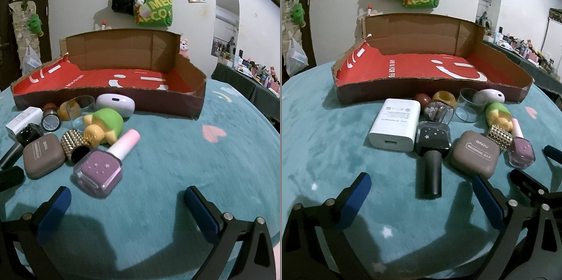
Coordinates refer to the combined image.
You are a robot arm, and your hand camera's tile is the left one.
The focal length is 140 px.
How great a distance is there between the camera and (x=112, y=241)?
0.08m

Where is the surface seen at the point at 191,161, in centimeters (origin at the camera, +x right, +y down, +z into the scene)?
(5.6, 2.2, 14.1)

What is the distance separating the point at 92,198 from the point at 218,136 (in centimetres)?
18.2

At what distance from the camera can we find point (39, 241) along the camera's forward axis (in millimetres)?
43

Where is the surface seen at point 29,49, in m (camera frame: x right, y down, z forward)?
(-0.918, -0.813, 0.694)

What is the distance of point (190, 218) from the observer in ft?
0.31

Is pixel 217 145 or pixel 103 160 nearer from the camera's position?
pixel 103 160

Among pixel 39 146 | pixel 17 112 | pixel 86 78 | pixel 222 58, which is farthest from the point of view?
pixel 222 58

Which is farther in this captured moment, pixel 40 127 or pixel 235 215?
pixel 40 127

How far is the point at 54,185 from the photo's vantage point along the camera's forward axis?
104mm

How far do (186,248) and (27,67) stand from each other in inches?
54.73

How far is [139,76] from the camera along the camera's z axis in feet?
1.13

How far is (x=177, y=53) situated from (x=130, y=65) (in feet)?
0.48

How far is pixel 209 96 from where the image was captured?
0.984ft

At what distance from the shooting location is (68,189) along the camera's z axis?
0.10 m

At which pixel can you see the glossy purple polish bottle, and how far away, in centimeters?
(98,171), 10.1 centimeters

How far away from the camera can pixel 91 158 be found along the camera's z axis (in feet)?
0.36

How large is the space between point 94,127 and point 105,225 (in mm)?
92
